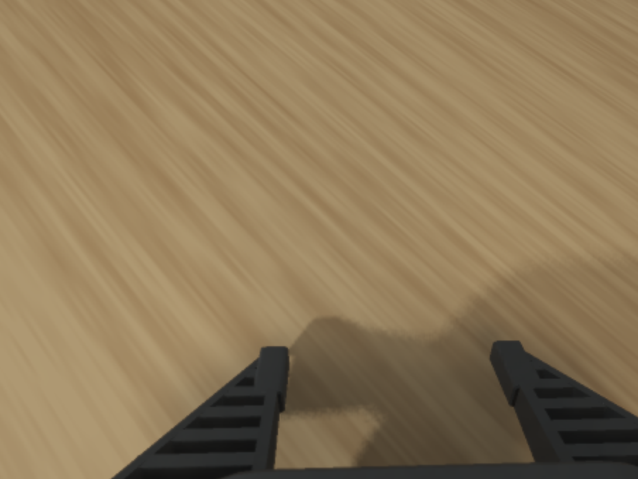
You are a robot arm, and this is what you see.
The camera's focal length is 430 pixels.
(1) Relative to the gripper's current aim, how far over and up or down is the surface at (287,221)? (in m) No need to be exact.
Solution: Left: 0.03 m, up: 0.02 m.
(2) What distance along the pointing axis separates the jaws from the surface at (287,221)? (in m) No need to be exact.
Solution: 0.05 m.
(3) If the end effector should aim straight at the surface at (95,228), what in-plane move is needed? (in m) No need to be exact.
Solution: Left: 0.10 m, up: 0.02 m.
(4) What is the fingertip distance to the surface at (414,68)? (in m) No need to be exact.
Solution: 0.13 m.
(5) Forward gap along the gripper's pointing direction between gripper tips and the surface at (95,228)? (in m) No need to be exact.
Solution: 0.04 m.
